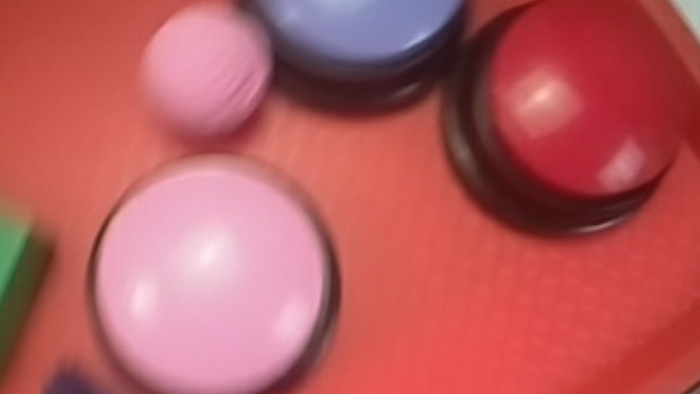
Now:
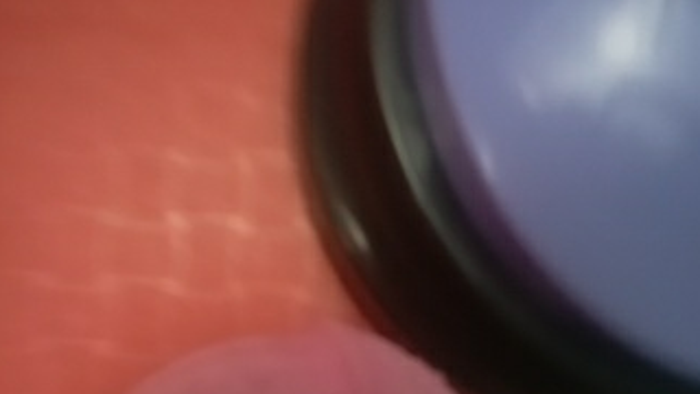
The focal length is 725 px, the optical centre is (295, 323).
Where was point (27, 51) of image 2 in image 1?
out of view
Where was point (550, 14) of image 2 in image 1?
out of view
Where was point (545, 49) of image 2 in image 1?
out of view
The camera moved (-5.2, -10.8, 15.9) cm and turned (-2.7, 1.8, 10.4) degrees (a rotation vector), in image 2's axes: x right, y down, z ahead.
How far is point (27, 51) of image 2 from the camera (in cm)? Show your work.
Same point in image 1: out of view, so can't triangulate
Depth by eye ~ 9.4 cm
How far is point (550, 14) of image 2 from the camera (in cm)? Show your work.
Same point in image 1: out of view, so can't triangulate
Depth by eye ~ 6.2 cm
